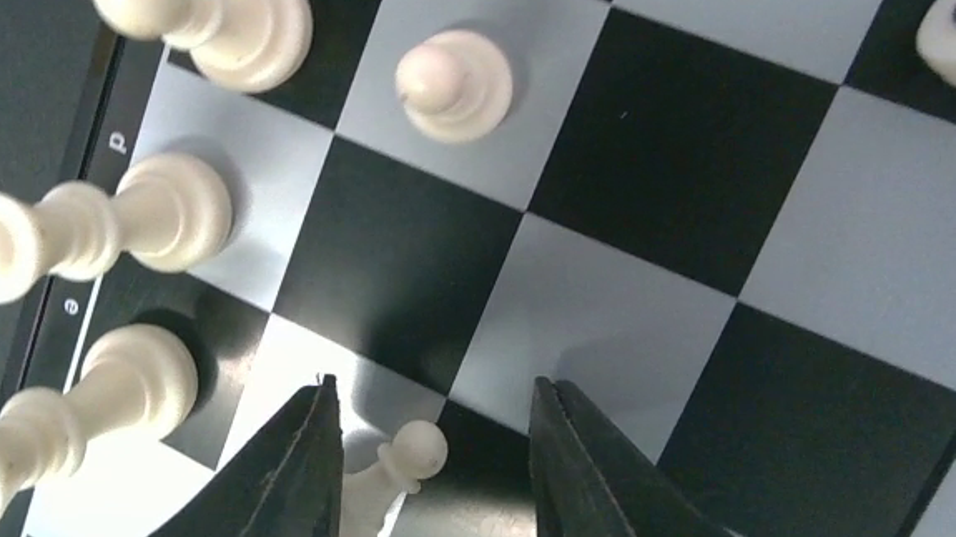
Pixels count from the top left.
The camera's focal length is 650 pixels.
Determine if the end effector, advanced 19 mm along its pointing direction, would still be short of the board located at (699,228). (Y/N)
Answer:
N
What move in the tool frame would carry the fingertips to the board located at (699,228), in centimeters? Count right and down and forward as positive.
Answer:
[3.6, -2.8, 0.8]
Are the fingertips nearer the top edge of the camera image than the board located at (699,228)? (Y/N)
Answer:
N
